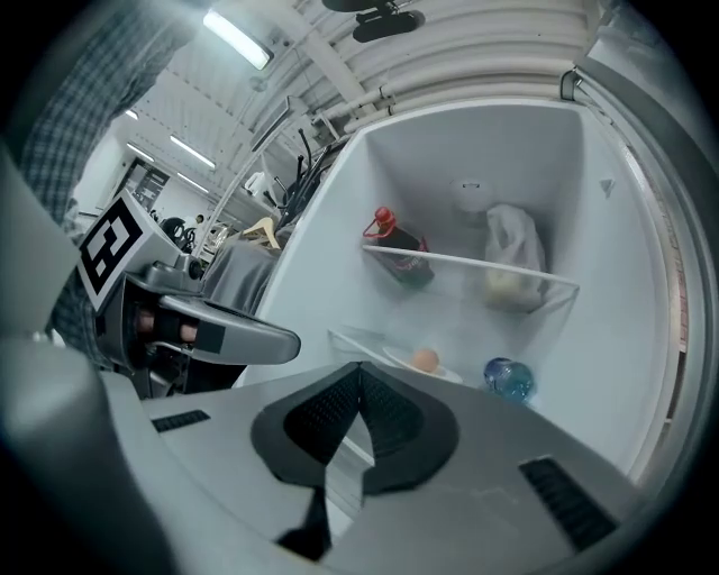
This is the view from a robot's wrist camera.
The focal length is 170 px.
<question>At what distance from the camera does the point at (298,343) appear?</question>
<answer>13.0 centimetres.</answer>
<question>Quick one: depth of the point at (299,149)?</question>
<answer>102.9 centimetres.</answer>
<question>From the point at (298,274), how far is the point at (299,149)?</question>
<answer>127.9 centimetres.</answer>
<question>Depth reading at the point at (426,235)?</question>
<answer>55.4 centimetres.</answer>
